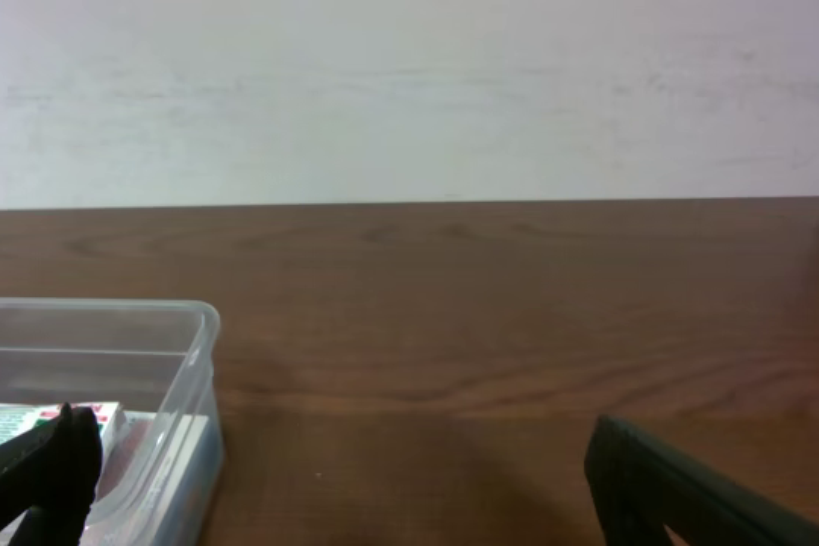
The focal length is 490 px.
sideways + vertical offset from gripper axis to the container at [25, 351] Left: 19.1 centimeters, down: 9.4 centimeters
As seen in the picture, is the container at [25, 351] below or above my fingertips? Above
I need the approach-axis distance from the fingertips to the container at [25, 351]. 17.2 centimeters
